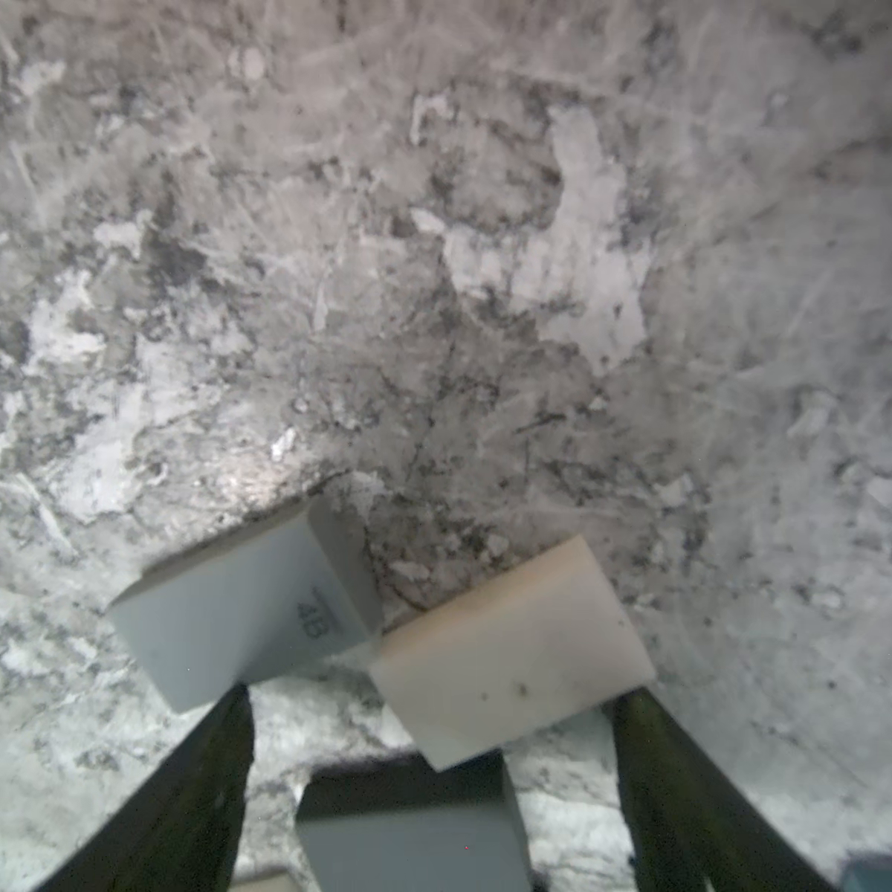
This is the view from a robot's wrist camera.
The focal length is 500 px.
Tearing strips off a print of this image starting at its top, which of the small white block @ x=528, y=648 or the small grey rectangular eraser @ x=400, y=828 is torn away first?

The small white block

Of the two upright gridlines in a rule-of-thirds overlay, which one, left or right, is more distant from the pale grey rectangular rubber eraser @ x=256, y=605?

Right

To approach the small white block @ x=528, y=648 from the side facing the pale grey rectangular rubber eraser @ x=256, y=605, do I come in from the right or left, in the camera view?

Left

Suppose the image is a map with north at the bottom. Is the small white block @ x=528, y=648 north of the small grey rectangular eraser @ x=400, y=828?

No

